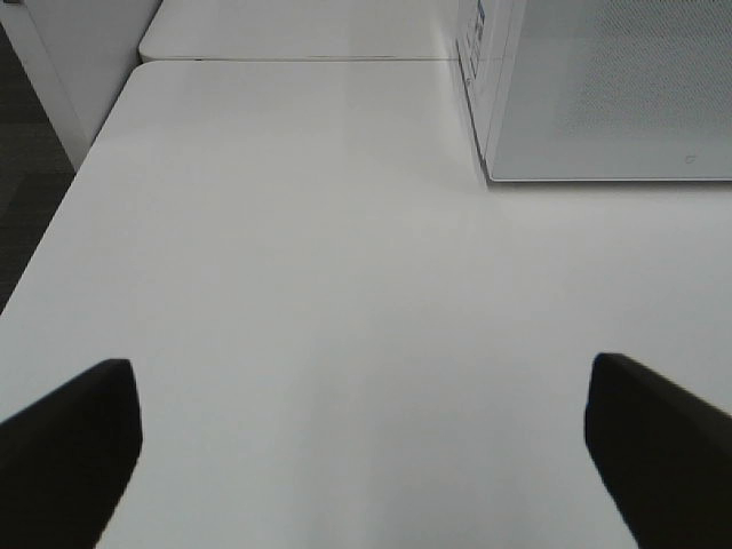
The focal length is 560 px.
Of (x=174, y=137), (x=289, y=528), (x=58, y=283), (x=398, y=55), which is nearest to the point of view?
(x=289, y=528)

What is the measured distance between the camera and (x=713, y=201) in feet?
1.686

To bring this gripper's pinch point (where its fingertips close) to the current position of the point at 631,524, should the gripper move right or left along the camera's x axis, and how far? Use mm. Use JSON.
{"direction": "right", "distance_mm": 50}

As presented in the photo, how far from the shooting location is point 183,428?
36.1 centimetres

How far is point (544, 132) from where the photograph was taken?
47.9 centimetres

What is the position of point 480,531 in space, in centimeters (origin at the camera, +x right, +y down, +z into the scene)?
(6.6, 15.8, 31.9)

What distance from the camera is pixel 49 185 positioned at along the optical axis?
5.332 ft

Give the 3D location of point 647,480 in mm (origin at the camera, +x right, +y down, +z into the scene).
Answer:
(50, 41, 100)

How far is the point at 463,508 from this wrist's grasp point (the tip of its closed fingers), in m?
0.244

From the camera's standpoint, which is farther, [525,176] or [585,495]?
[525,176]

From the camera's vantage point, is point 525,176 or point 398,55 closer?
point 525,176

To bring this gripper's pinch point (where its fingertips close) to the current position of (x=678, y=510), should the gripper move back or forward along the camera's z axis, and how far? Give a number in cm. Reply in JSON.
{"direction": "back", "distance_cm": 2.9}

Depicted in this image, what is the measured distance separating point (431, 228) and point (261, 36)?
0.407 metres

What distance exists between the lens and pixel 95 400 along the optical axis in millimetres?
102

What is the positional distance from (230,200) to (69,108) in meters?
0.191

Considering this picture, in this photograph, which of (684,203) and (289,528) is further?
(684,203)

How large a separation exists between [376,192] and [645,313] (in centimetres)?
24.3

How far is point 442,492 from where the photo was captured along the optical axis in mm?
333

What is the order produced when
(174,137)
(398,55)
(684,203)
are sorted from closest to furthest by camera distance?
(684,203)
(174,137)
(398,55)

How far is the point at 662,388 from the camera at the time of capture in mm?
101

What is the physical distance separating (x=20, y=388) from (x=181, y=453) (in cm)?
12.6

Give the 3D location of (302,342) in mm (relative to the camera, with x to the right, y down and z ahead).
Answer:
(-44, 67, 406)

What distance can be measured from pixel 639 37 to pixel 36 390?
493 millimetres

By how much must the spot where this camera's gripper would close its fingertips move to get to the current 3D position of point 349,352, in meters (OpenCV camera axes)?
(-0.010, 0.042, 0.279)

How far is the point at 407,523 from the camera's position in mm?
321

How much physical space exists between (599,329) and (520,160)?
16.5 centimetres

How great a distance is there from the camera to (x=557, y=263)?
1.517ft
